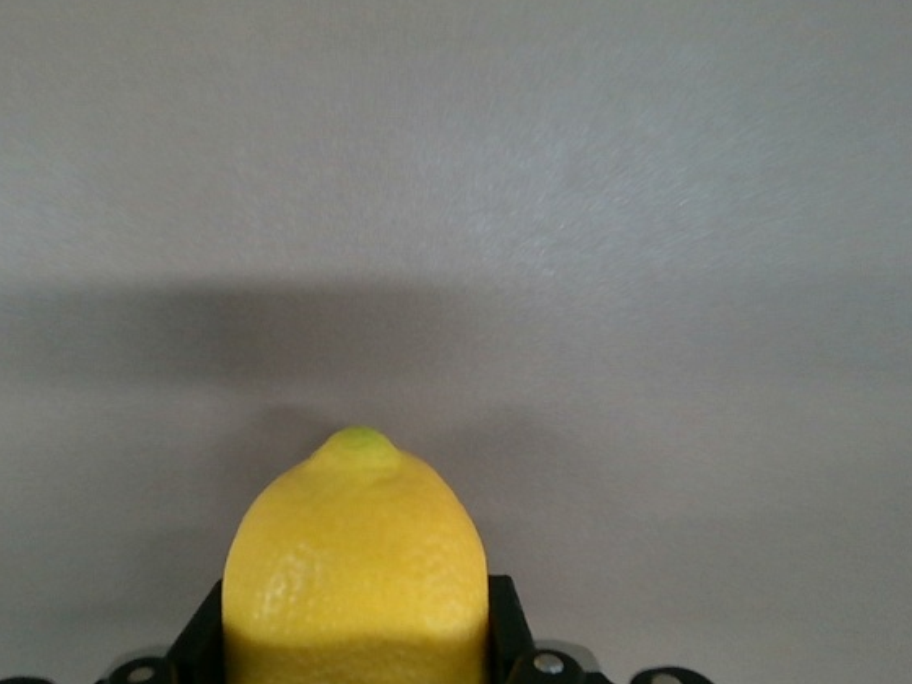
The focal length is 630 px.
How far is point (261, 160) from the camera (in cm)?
18.2
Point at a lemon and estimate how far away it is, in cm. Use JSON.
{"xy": [355, 575], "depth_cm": 12.7}
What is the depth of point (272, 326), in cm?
19.1
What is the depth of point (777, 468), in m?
0.195
